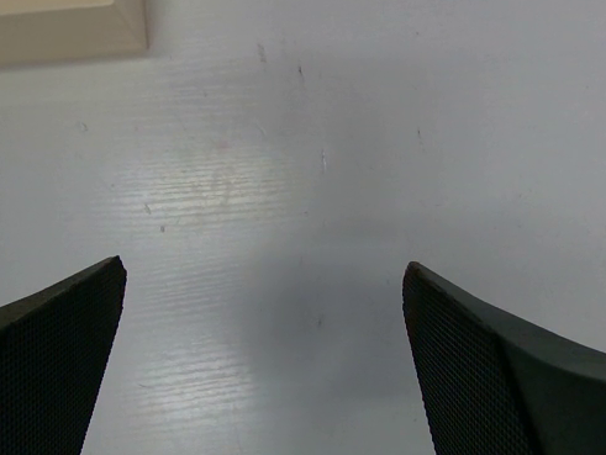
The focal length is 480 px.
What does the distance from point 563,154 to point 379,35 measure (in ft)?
0.469

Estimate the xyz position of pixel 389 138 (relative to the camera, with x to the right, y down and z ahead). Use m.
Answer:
(0.055, -0.057, 0.311)

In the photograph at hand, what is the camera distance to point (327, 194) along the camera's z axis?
309 millimetres

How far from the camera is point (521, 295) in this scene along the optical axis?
0.319m

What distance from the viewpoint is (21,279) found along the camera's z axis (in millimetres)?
296

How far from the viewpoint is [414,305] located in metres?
0.138

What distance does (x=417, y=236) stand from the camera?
1.028 ft

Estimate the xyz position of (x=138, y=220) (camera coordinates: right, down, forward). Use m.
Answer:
(-0.104, -0.005, 0.301)

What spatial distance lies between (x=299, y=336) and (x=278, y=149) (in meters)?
0.119

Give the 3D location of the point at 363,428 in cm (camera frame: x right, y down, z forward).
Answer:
(3.8, 12.8, 31.2)

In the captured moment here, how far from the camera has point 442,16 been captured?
12.30 inches

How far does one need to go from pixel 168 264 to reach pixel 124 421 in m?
0.103

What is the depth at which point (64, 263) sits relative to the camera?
29.8 cm

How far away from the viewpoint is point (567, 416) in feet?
0.215

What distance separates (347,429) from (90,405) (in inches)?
8.70

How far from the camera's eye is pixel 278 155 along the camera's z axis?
306mm

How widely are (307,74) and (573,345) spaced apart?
25.5 centimetres

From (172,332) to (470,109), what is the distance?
0.239 meters
